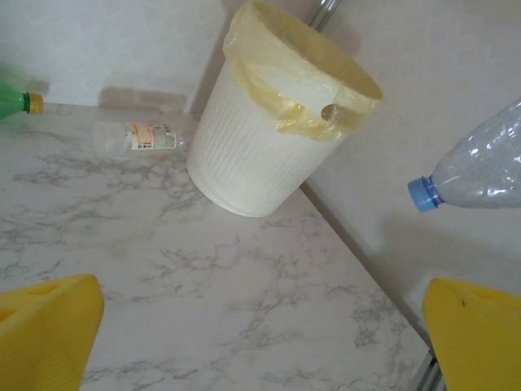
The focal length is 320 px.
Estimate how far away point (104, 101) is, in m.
0.60
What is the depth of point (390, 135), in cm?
68.5
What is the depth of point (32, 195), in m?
0.41
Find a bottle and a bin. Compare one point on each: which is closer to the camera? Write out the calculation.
Bottle: at (478, 175), depth ≈ 24.8 cm
Bin: at (290, 94), depth ≈ 42.3 cm
Depths: 24.8 < 42.3
Closer to the camera: bottle
